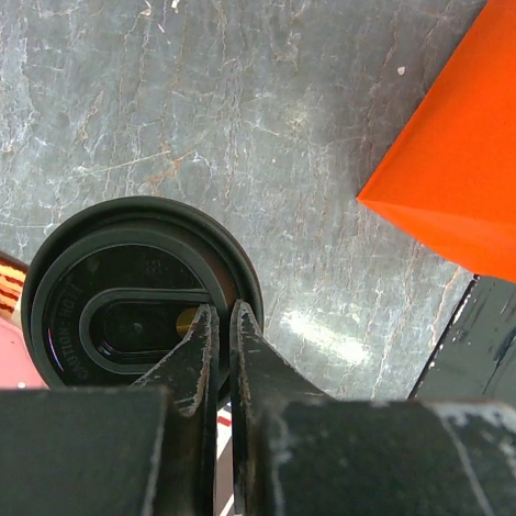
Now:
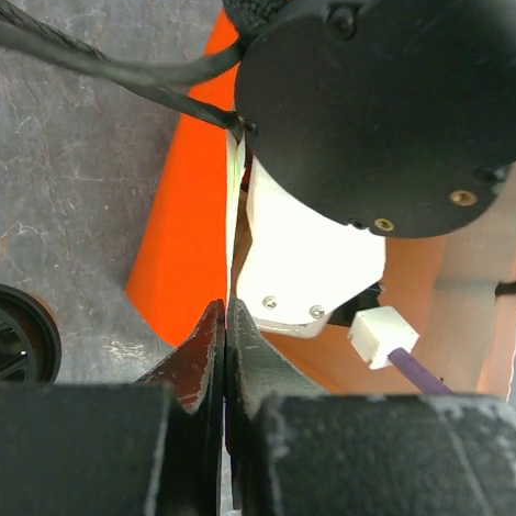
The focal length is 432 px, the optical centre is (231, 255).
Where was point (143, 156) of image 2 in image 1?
[322, 123]
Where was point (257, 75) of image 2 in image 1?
moved
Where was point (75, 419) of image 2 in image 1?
on the gripper
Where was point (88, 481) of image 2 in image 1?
on the gripper
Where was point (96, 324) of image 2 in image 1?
hidden
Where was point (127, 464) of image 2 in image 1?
on the gripper
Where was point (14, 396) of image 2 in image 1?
on the gripper
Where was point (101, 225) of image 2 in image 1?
[264, 175]
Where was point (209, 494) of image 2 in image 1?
on the gripper
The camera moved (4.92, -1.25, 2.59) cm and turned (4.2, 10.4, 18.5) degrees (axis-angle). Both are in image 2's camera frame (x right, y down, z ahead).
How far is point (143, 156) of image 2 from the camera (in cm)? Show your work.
Same point in image 1: (322, 123)
Lens distortion: small
Without the rotation = (322, 123) rotated by (-4.2, -10.4, -18.5) degrees = (203, 149)
Parallax in x = 203 - 143 = 60 px
Pixels from centre = 203 - 231 = -28 px
Depth = (focal length × move right - pixels from centre × move ahead) / parallax = (432 × 4.92 - (-28) × 2.59) / 60 = (2125.44 - (-72.52)) / 60 = 2197.96 / 60 = 36.6 cm
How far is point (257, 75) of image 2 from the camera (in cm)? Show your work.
Same point in image 1: it moved, so can't triangulate
Depth by eye ≈ 8.4 cm
